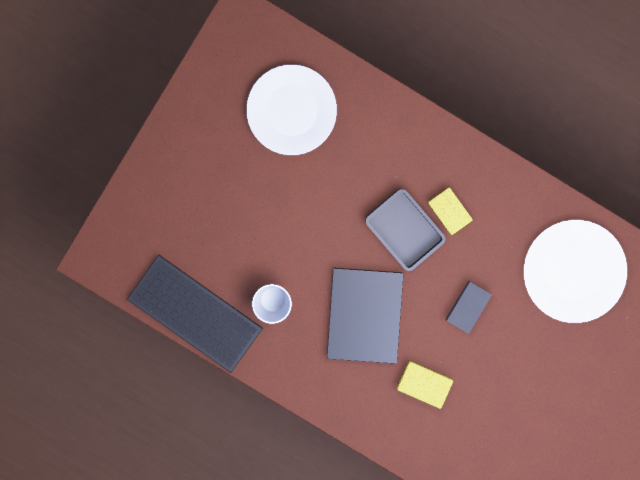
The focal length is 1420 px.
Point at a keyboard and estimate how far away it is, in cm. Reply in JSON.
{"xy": [194, 313], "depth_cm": 333.2}
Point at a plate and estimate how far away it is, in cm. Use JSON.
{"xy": [575, 271], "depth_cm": 333.9}
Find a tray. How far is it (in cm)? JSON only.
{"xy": [405, 229], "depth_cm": 333.3}
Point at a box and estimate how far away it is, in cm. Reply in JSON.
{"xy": [365, 315], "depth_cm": 332.4}
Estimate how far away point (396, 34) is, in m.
3.960
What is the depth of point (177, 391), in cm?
401.4
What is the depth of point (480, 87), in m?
3.968
